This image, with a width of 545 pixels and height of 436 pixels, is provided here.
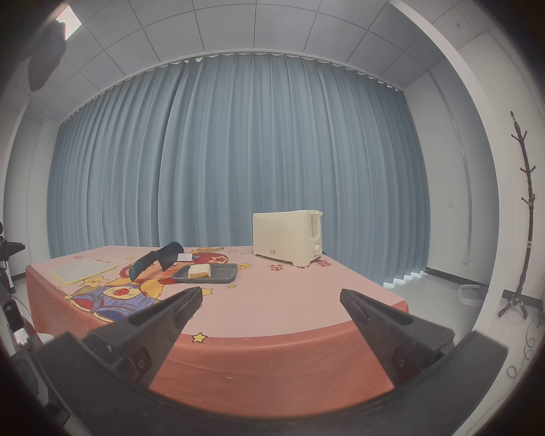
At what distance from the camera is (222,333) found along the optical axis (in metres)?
0.159

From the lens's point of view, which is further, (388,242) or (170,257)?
(388,242)

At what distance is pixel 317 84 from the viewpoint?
4.034ft

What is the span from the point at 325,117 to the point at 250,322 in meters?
1.657

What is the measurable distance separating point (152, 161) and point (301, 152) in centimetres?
137.6

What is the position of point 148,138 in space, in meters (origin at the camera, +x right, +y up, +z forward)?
(-1.213, 0.786, 1.072)

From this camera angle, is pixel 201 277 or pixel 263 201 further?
pixel 263 201

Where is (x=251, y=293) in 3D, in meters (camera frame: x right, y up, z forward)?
(-0.041, -0.147, 0.270)

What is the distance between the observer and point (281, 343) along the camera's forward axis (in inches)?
5.73

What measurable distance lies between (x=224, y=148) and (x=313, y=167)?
0.796 metres

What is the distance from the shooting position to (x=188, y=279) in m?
0.295

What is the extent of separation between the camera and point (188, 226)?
1.168m

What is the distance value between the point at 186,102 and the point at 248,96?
63.0 centimetres

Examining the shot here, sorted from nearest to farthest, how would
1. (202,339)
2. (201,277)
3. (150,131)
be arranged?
1. (202,339)
2. (201,277)
3. (150,131)

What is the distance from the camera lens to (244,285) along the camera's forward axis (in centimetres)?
30.4

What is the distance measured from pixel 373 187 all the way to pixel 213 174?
4.997 ft

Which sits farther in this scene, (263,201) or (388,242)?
(388,242)

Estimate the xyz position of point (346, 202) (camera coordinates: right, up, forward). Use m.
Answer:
(0.695, 0.145, 1.288)

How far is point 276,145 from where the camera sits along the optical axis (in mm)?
1207

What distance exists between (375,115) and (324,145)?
0.893 m

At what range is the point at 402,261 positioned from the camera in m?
1.406

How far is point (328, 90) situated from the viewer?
48.96 inches

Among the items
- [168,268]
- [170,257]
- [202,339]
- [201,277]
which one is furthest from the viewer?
[170,257]
